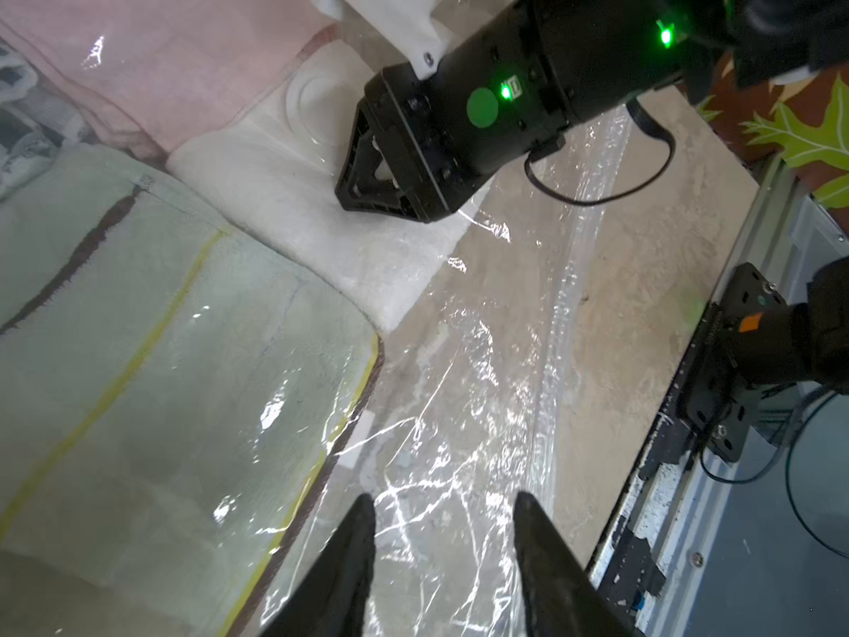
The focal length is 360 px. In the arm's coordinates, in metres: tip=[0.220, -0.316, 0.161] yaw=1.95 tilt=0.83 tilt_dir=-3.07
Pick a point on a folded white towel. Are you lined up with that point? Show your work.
Folded white towel: pixel (329, 232)
Where the gripper would land, going straight down: (377, 467)
Gap right in the image: about -0.043 m
Gap up in the image: about 0.138 m
Image right, in the arm's axes = (cos(yaw), sin(yaw)) = (cos(1.95), sin(1.95)) = (-0.370, 0.929)
Image up, in the arm's axes = (-sin(yaw), cos(yaw)) = (-0.929, -0.370)
Move = gap right * image right + gap up * image up = -0.043 * (-0.370, 0.929) + 0.138 * (-0.929, -0.370) = (-0.112, -0.091) m
Target = tip + move = (0.220, -0.316) + (-0.112, -0.091) = (0.108, -0.407) m
Distance to move = sqrt((-0.112)^2 + (-0.091)^2) = 0.144 m
Lined up (within 0.02 m)? 0.144 >= 0.02, so no
